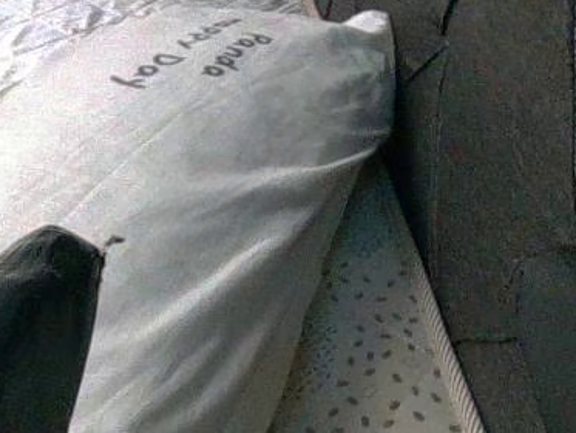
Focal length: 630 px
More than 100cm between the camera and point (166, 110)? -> No.
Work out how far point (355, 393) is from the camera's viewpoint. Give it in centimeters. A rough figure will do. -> ~44cm.
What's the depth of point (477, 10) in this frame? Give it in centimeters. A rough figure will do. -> ~40cm.
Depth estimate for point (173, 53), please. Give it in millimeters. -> ~484mm.
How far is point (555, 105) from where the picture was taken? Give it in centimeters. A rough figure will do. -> ~32cm.
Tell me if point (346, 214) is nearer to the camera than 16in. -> No.
